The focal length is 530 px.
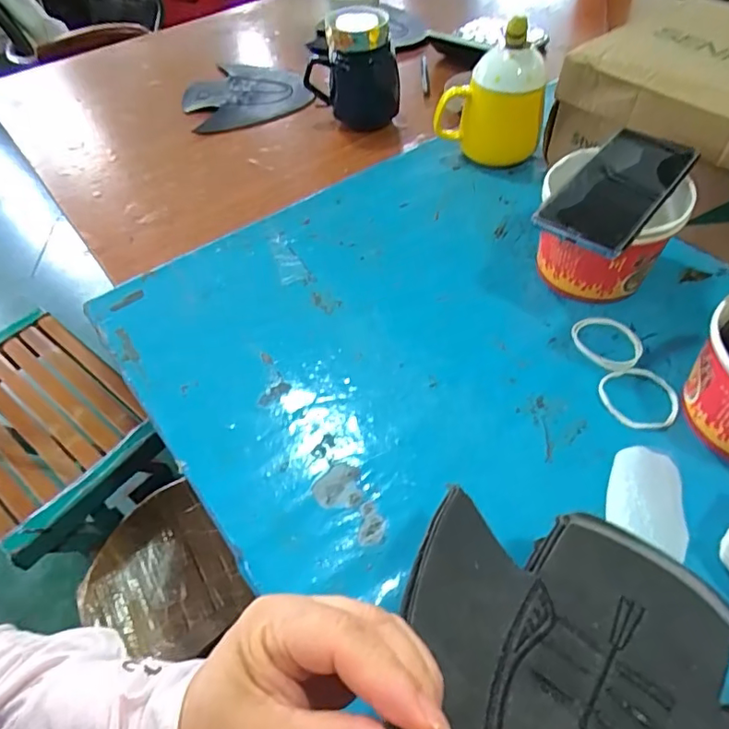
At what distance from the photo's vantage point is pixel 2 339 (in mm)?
826

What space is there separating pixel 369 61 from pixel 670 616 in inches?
25.14

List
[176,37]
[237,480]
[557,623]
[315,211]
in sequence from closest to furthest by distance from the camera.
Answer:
[557,623] < [237,480] < [315,211] < [176,37]

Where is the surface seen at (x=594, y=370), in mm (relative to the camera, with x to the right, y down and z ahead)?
(190, 5, 442)

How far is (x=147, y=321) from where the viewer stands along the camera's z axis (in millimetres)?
493

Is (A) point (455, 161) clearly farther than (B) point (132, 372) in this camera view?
Yes

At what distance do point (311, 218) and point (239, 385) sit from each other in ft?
0.744

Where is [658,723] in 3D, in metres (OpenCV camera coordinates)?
(0.133, 0.162, 0.241)

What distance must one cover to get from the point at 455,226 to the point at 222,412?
0.308 metres

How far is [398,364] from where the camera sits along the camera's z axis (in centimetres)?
45.6

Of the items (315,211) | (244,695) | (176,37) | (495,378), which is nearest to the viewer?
(244,695)

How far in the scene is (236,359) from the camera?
467 mm

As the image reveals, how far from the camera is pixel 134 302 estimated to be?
511 mm

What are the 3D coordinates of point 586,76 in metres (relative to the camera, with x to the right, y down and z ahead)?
(0.217, -0.282, 0.523)

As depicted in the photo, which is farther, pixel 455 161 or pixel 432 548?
pixel 455 161

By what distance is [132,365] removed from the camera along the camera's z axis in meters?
0.464

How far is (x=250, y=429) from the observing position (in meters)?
0.425

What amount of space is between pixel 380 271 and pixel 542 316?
0.525 feet

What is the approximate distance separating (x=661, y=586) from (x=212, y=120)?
0.774 m

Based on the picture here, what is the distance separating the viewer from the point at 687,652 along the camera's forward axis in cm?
25.9

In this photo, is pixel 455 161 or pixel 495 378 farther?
pixel 455 161

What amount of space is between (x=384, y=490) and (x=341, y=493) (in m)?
0.031

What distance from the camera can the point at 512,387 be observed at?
434mm
